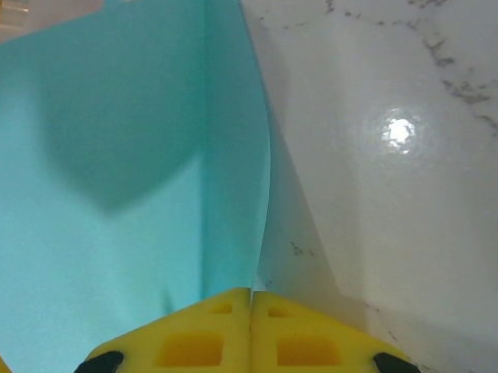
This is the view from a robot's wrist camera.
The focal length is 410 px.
<question>What distance along the pointing axis separates the jaws from the paper seen at (97, 160)?</question>
<answer>0.8 in.</answer>
<question>Left or right: where is the paper seen at (97, 160) relative to the jaws?</question>
<answer>Left.</answer>
